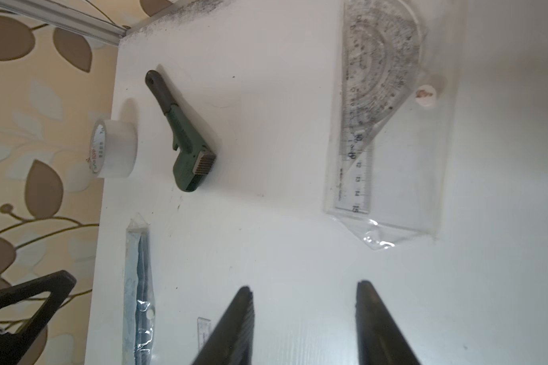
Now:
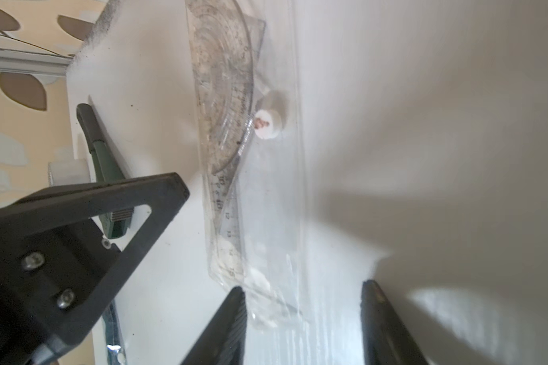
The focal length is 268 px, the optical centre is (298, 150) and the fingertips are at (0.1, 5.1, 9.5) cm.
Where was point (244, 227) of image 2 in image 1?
[376, 173]
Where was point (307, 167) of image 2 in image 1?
[458, 127]
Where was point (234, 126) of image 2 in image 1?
[385, 96]
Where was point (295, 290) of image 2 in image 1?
[427, 217]
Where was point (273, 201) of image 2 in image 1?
[414, 152]
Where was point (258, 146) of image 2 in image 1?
[410, 111]
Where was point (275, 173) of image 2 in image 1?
[421, 132]
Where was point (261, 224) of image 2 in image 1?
[397, 171]
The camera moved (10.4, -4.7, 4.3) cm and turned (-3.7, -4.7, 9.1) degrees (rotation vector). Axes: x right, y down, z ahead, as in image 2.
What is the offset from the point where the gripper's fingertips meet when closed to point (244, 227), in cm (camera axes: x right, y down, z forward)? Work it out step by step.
Match in image 1: (376, 173)
Lens distortion: small
Without the rotation = (376, 173) rotated by (3.7, 4.7, -9.1) degrees = (402, 141)
Disparity in x = 402 - 244 = 158 px
Pixels from centre = 402 - 298 = 104 px
Depth = (focal length · move right - pixels from centre · move ahead) / disparity = (268 · 10.4 - 104 · 4.3) / 158 = (2787.2 - 447.2) / 158 = 2340 / 158 = 14.8 cm
Right of the camera ≈ -3.0 cm
Down from the camera ≈ 4.0 cm
Offset = (right, down, depth) - fingertips = (-3.0, 4.0, 14.8) - (0.1, 5.1, 9.5) = (-3.1, -1.1, 5.3) cm
Between the fingers? no
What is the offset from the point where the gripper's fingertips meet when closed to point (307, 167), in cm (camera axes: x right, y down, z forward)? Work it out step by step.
Match in image 1: (458, 127)
Lens distortion: small
Without the rotation = (458, 127) rotated by (3.7, 4.7, -9.1) degrees = (484, 79)
Disparity in x = 484 - 307 = 177 px
Pixels from centre = 484 - 298 = 186 px
Depth = (focal length · move right - pixels from centre · move ahead) / disparity = (268 · 10.4 - 186 · 4.3) / 177 = (2787.2 - 799.8) / 177 = 1987.4 / 177 = 11.2 cm
Right of the camera = (x - centre x) · depth / focal length = (307 - 298) · 11.2 / 268 = 0.4 cm
Down from the camera = (y - centre y) · depth / focal length = (167 - 150) · 11.2 / 268 = 0.7 cm
Offset = (right, down, depth) - fingertips = (0.4, 0.7, 11.2) - (0.1, 5.1, 9.5) = (0.3, -4.4, 1.7) cm
Between the fingers? no
